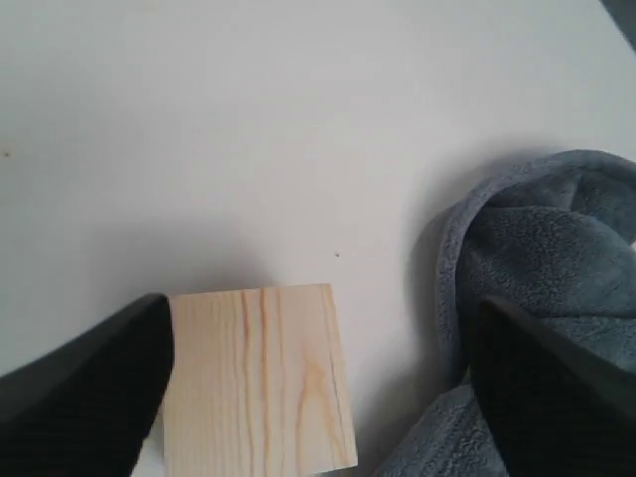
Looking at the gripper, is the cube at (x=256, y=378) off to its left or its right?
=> Left.
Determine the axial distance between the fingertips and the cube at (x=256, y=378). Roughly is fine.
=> Roughly 7 cm.
